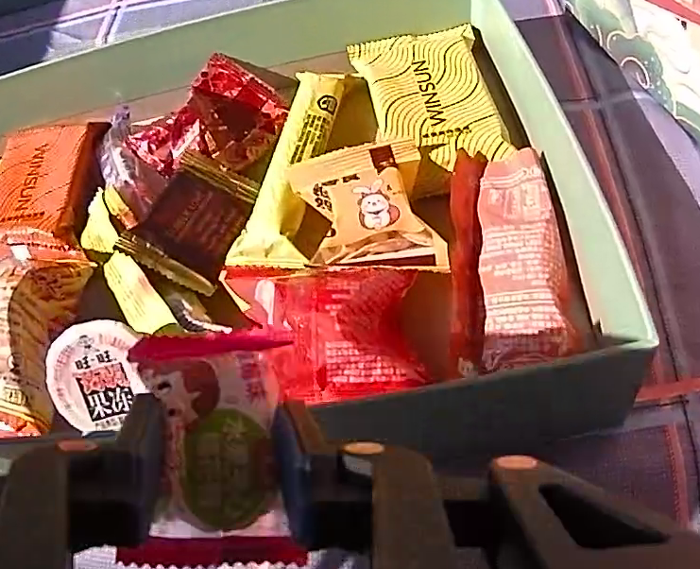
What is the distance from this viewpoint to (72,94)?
1.234ft

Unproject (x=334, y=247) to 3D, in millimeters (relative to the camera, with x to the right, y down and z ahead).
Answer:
(-6, -15, 287)

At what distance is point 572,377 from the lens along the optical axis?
0.21 meters

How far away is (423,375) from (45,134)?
26.0cm

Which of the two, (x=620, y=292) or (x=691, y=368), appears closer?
(x=620, y=292)

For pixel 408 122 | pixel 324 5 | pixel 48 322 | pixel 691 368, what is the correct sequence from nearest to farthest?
pixel 691 368
pixel 48 322
pixel 408 122
pixel 324 5

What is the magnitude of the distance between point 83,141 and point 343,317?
201 mm

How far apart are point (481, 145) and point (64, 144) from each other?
0.22 meters

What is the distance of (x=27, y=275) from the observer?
282mm

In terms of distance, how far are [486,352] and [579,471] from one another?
0.06 metres

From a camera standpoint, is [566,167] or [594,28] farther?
[594,28]

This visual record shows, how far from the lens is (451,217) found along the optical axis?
0.29 metres

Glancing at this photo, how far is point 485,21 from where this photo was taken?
354 mm

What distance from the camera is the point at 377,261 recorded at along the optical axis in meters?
0.28

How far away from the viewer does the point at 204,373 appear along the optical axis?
140 mm

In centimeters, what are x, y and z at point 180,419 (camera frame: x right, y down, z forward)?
(-3.3, 2.7, 13.6)

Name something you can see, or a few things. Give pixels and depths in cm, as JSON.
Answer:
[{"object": "pale green box", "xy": [521, 73], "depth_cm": 31.0}, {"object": "green label", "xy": [219, 455], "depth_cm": 13.4}]

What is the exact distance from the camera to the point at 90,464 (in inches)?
3.61
